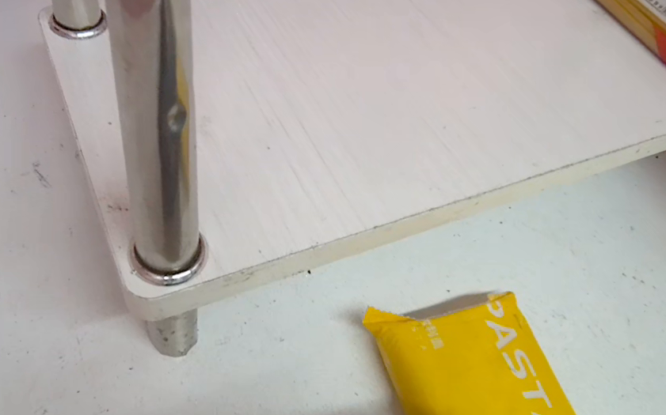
As for point <568, 288> and point <46, 259>, the farther away is point <568, 288>.
Of the two, point <376, 165> and point <436, 19>, the farther is point <436, 19>.
Checking point <348, 171> against point <287, 244>, the farther from the camera turns out to be point <348, 171>.
Point <199, 314> is at a depth of 27 cm.
The direct distance between point <348, 171> and point <46, 259> works out to 16 cm.
